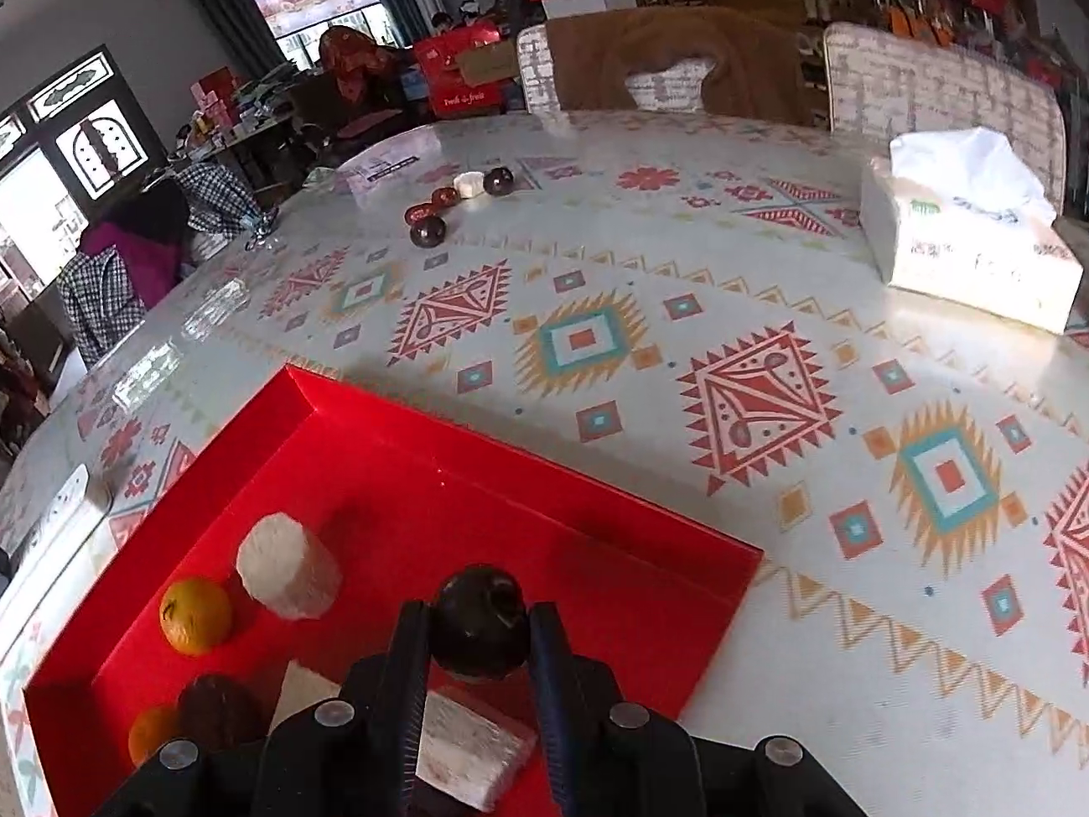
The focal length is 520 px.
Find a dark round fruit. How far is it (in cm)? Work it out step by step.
Position in the image: (484, 629)
Edge pixels: (479, 564), (479, 678)
Apparent span = 678 - 564 = 114 px
Physical span ≈ 2.7 cm
Depth = focal length * physical span / apparent span = 520 * 2.7 / 114 = 12.3 cm
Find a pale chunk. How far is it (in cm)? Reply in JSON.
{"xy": [471, 742], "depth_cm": 12.0}
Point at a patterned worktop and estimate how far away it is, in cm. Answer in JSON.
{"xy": [731, 373], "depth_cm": 20.4}
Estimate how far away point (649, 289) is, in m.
0.26
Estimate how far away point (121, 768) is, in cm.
17.2
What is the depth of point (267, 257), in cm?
49.8
